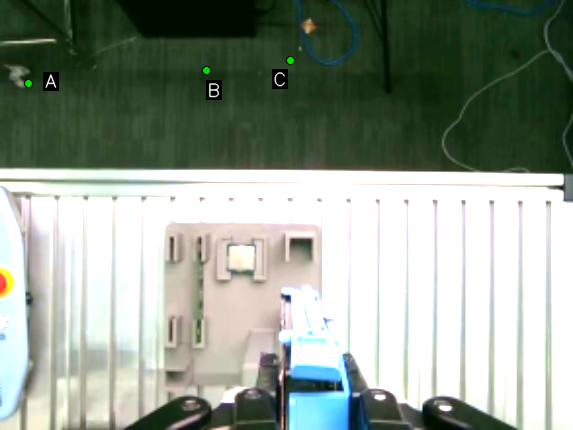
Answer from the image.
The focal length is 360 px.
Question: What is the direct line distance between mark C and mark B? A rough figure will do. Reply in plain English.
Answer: About 0.3 m apart.

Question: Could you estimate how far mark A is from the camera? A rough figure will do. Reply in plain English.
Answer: Mark A sits about 1.3 m away.

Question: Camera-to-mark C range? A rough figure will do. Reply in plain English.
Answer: Maybe 1.3 m.

